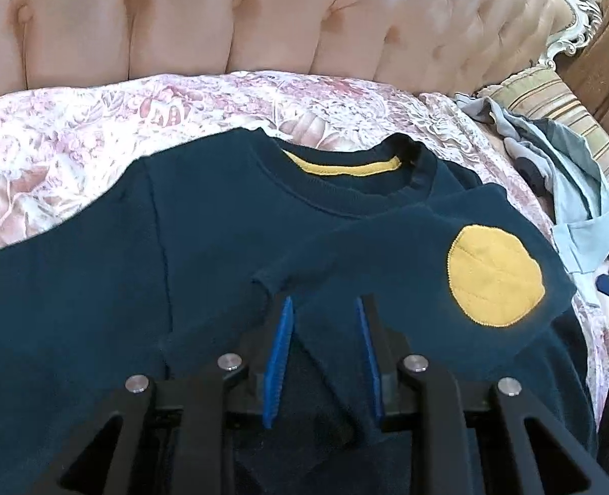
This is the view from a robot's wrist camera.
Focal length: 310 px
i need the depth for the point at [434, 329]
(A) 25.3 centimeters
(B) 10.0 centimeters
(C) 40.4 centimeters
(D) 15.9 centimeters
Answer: D
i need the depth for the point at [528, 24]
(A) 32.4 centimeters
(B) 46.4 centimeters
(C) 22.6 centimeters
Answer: B
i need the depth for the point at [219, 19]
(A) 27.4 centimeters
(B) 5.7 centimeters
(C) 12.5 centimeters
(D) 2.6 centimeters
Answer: A
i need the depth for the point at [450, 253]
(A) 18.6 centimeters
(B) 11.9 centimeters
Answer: A
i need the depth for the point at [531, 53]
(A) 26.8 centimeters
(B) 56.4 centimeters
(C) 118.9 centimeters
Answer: B
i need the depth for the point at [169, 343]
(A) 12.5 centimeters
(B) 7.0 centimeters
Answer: A
